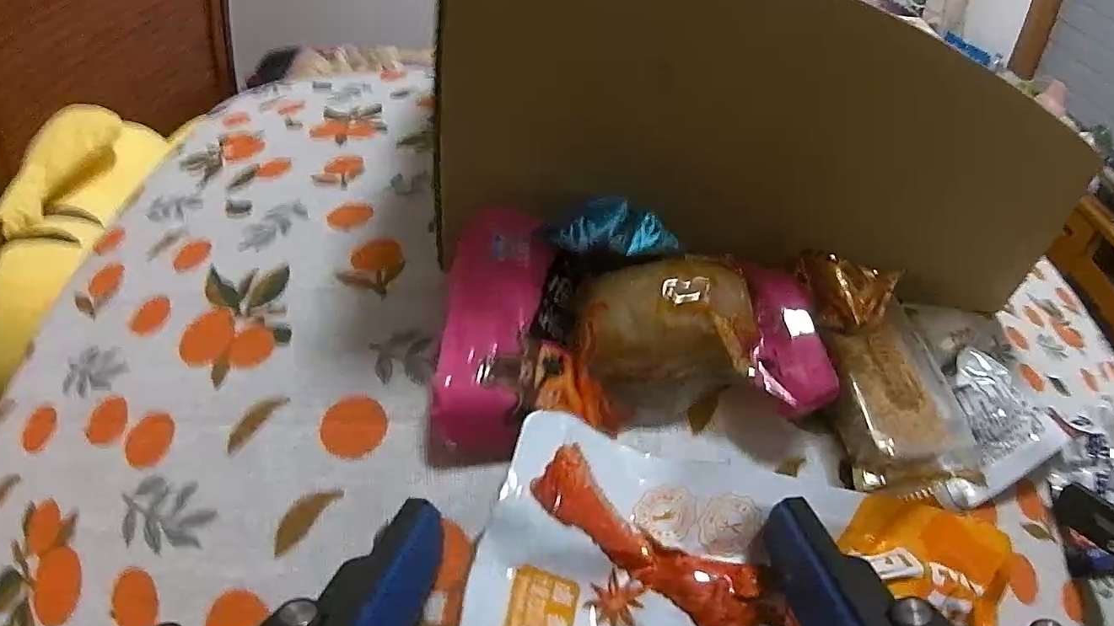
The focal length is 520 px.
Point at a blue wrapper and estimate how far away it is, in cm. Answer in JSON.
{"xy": [603, 223], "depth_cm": 14.5}
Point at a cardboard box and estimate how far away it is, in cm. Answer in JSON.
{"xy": [725, 90], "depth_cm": 13.5}
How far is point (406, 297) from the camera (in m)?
0.171
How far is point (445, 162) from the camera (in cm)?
14.6
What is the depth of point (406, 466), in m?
0.131
